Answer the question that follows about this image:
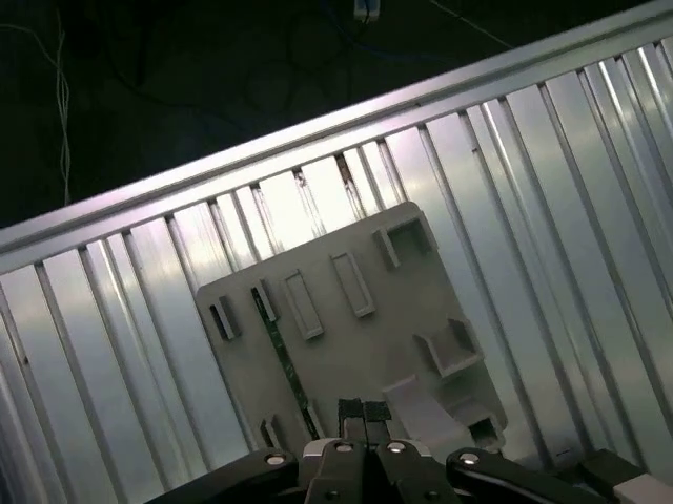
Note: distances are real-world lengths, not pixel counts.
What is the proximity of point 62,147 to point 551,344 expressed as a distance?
4.289 feet

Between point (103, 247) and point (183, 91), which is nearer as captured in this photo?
point (103, 247)

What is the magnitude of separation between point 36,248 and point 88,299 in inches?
2.52

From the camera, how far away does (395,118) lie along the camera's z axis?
37.3 centimetres

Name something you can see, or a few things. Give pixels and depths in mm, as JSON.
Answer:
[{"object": "dark floor", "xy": [159, 95], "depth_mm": 1176}]

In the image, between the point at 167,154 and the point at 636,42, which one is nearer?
the point at 636,42

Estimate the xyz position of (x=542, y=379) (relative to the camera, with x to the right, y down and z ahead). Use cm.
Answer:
(18.5, 10.8, 36.9)

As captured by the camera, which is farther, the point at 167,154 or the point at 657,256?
the point at 167,154

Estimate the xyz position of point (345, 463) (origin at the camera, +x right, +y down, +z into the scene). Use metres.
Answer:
(0.003, 0.053, 0.106)

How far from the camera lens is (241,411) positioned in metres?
0.36

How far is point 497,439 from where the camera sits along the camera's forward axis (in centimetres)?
32.3

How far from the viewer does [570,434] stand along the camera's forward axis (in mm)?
368

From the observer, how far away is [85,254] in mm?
365

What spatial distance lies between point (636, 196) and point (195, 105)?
43.73 inches

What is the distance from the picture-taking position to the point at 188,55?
118.2 centimetres

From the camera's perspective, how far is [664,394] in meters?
0.37

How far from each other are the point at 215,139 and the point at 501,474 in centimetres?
119.9

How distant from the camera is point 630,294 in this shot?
0.37 m
